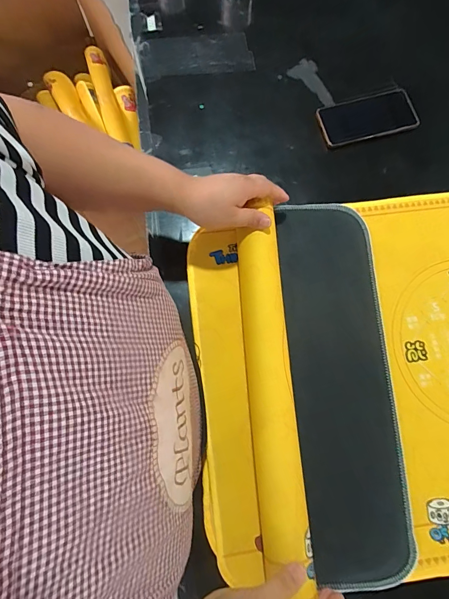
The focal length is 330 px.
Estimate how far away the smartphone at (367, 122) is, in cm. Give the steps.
Opposite edges: (321, 131), (413, 106)
Physical size across the line of sight ≈ 16.8 cm
Size in pixels = √((413 - 321)² + (131 - 106)²) = 95 px
Depth = focal length × physical size / size in pixels = 330 × 16.8 / 95 = 58.4 cm
